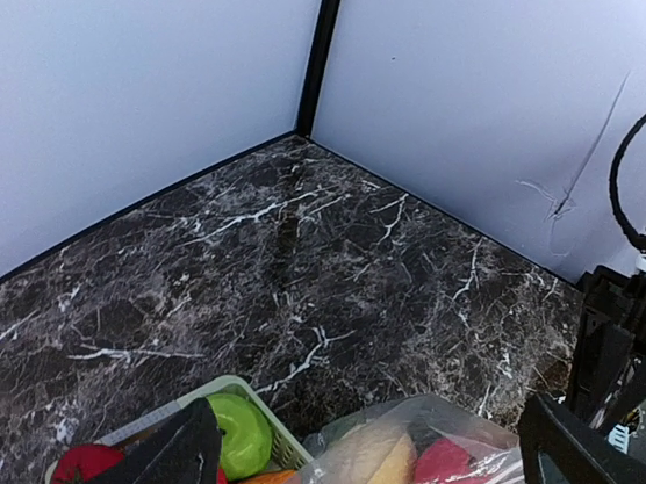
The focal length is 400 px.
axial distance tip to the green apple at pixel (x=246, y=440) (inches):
4.4
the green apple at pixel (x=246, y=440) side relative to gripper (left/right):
left
